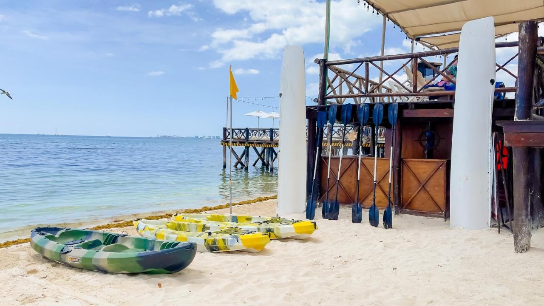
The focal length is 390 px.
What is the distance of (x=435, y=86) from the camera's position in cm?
826

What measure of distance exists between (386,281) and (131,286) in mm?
3046

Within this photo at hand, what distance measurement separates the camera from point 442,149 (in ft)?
28.5

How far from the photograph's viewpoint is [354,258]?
5801 mm

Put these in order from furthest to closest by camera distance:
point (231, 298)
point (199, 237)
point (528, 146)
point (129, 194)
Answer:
point (129, 194) → point (199, 237) → point (528, 146) → point (231, 298)

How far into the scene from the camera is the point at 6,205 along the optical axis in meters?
13.2

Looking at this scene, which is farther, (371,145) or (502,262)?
(371,145)

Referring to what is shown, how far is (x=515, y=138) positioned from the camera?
17.1 feet

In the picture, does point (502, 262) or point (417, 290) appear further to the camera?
point (502, 262)

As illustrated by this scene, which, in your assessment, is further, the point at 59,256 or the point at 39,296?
the point at 59,256

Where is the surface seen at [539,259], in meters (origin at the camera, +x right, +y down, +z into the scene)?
(3.48, 1.39, 5.06)

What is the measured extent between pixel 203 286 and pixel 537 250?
15.0 feet

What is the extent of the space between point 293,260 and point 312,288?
48.9 inches

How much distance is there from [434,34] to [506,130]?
830 cm

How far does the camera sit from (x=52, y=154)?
47.9 m

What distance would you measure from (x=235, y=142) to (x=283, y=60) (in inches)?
844

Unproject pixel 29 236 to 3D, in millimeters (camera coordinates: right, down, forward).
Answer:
(-5609, 1942, 9000)

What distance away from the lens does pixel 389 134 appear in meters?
10.6

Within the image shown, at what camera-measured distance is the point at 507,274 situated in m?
4.72

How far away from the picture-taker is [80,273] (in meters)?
5.14

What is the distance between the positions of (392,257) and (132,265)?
365 centimetres

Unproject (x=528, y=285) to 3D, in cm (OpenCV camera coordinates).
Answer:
(284, 147, 431)

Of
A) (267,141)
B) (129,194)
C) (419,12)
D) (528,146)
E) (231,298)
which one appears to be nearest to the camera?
(231,298)
